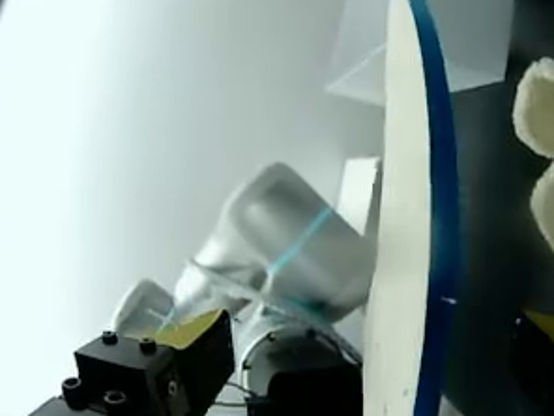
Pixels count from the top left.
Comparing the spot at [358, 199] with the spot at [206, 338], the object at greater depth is the spot at [358, 199].
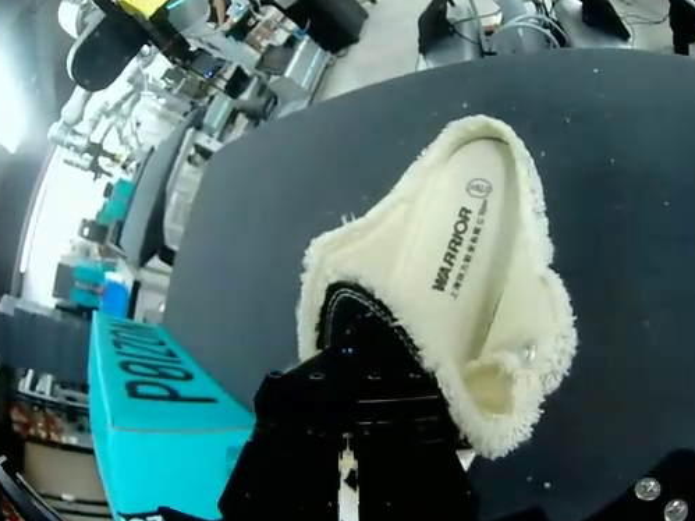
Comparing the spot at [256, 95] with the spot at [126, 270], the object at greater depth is the spot at [256, 95].
